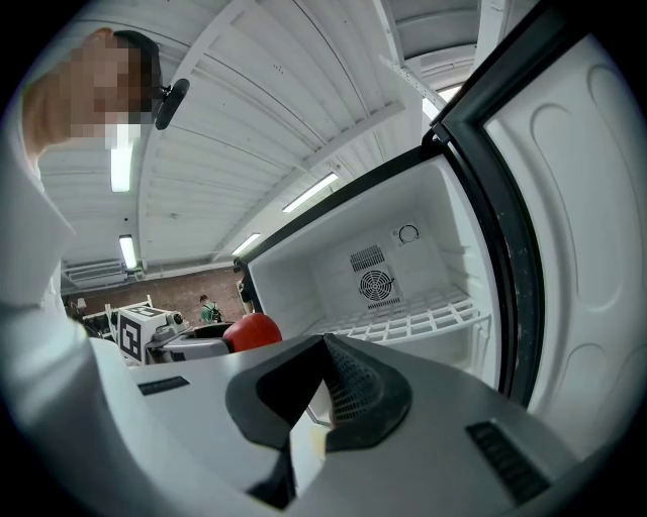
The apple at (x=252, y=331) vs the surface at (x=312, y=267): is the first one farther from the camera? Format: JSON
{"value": false}
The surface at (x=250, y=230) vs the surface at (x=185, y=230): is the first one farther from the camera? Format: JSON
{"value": true}
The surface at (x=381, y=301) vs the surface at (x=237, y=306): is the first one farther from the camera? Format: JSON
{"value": false}
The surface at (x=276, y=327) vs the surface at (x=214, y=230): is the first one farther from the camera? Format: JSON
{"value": false}
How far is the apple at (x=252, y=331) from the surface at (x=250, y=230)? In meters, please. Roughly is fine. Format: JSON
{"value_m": 3.5}
